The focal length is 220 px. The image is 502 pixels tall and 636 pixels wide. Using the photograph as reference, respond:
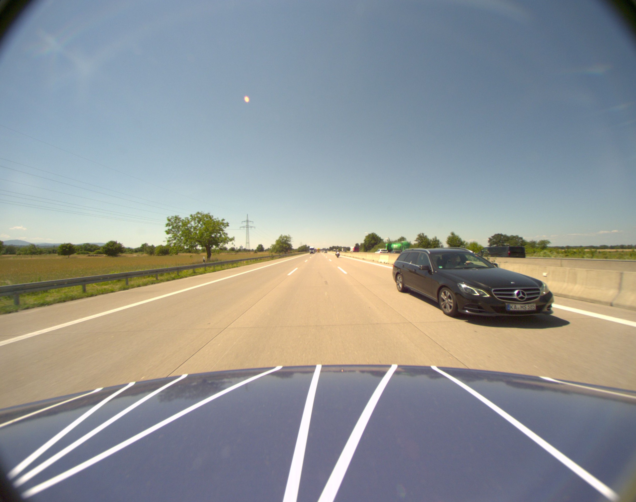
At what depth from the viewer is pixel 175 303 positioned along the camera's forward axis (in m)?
7.72

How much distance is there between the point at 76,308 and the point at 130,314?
2801 mm

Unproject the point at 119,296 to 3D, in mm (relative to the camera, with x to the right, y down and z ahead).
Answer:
(-8289, 1782, 9245)

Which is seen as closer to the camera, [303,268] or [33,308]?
[33,308]

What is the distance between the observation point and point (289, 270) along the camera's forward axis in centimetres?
1912

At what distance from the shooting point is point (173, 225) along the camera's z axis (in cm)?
3389

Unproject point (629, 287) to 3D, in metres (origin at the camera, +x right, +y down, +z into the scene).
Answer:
(7.07, 0.78, 5.08)

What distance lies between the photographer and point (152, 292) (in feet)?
33.1

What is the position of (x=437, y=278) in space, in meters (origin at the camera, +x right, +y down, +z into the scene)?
(3.87, 0.83, 7.34)

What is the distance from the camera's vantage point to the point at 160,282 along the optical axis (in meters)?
12.8

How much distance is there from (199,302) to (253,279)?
570 cm

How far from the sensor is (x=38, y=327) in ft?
17.9

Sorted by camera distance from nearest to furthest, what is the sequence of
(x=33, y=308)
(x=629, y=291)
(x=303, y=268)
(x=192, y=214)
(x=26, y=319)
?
(x=629, y=291) < (x=26, y=319) < (x=33, y=308) < (x=303, y=268) < (x=192, y=214)

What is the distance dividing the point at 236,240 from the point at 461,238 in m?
48.1

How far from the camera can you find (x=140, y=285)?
11.7m

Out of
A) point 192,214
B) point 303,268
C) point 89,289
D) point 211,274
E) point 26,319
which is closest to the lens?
point 26,319

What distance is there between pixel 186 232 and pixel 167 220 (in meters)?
3.44

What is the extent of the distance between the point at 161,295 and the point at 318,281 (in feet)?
22.9

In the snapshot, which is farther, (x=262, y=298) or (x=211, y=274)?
(x=211, y=274)

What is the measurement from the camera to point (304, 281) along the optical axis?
1203 cm

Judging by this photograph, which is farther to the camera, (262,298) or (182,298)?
(182,298)

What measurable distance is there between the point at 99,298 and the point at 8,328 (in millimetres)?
3708

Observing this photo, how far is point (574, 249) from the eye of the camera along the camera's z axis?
70.7 meters
